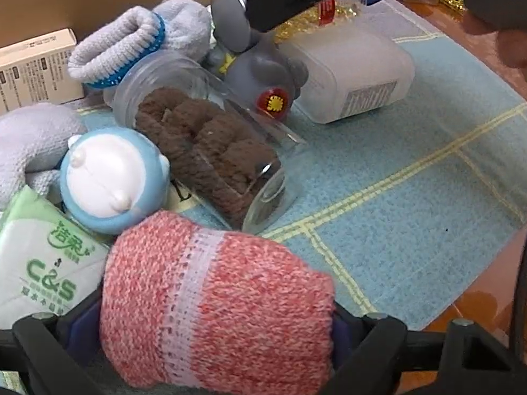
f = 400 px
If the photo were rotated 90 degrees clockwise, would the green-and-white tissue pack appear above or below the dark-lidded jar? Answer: above
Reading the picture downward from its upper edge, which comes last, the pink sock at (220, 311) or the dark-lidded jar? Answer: the pink sock
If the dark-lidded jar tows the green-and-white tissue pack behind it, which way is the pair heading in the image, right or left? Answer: right
